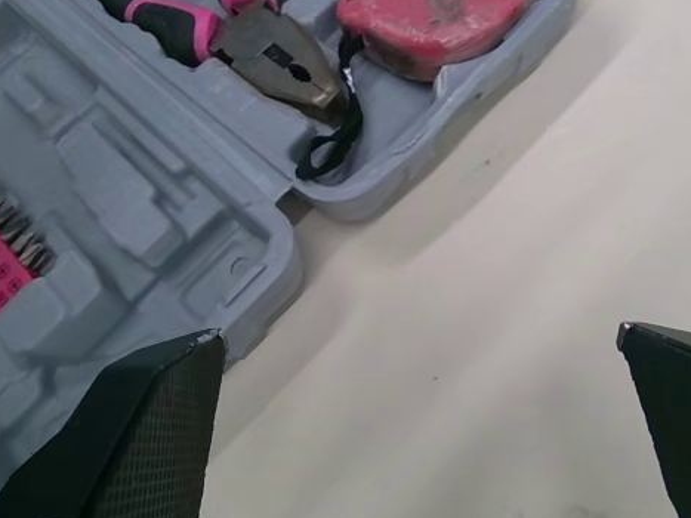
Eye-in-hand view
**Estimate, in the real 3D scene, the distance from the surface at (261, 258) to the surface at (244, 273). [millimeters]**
7

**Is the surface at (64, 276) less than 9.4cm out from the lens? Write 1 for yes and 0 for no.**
0

